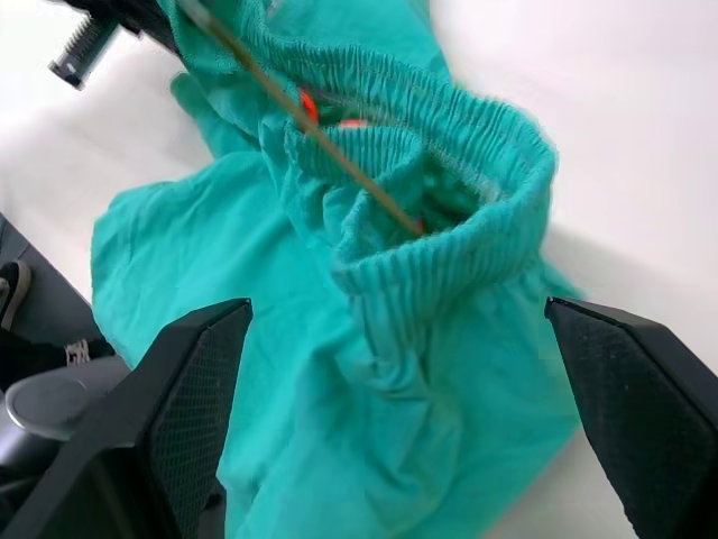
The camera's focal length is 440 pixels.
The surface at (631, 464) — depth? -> about 7.3 cm
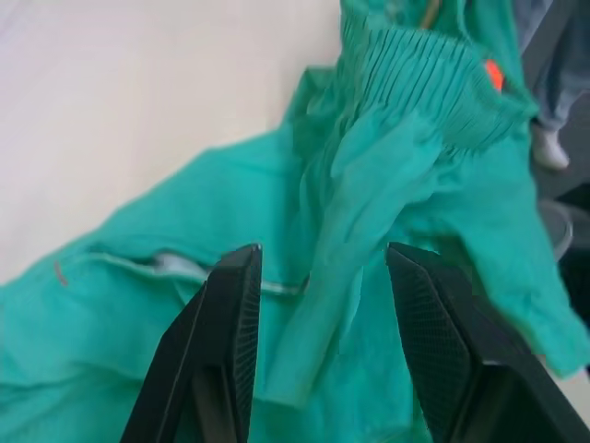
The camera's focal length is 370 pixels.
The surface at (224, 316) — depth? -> about 6.9 cm
